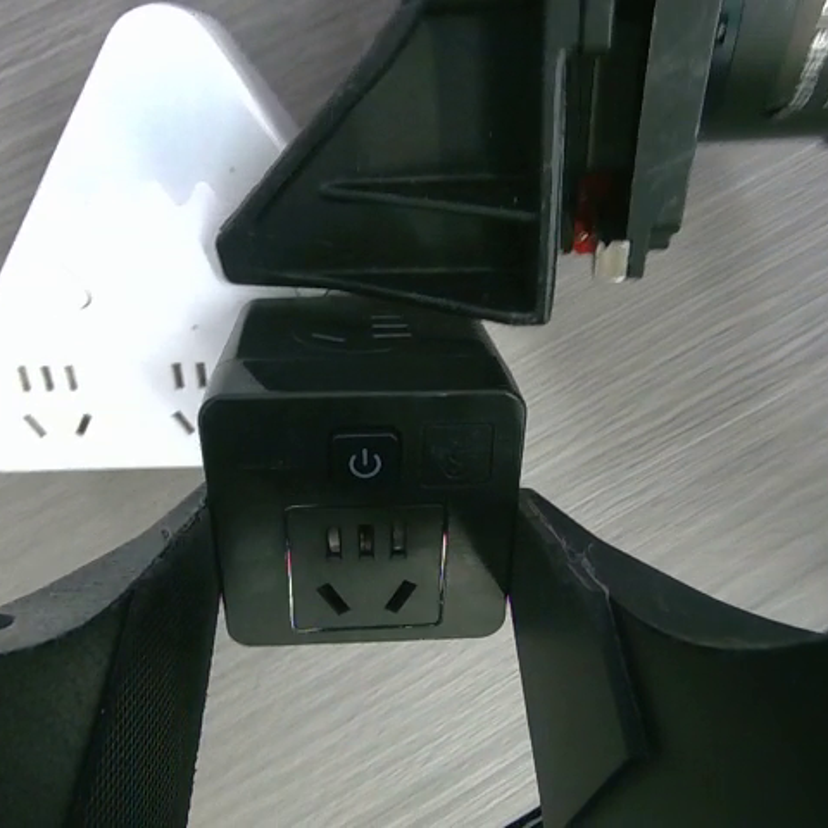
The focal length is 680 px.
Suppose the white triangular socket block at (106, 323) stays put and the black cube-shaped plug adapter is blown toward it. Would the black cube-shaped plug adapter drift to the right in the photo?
no
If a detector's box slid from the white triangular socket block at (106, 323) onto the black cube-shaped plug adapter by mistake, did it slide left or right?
right
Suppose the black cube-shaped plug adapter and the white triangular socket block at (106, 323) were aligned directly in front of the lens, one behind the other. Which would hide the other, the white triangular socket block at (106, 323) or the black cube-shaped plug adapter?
the black cube-shaped plug adapter
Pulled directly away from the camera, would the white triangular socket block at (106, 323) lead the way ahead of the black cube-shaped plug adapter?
yes
